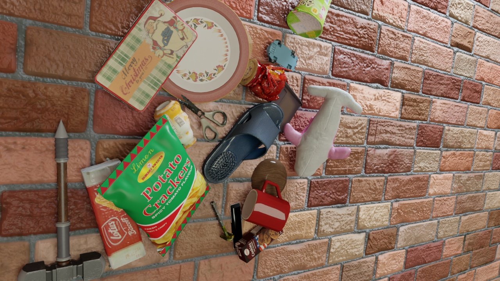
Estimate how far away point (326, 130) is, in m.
0.92
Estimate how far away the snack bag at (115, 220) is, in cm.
73.9
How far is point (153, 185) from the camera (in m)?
0.71
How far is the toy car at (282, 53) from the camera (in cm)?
93.3
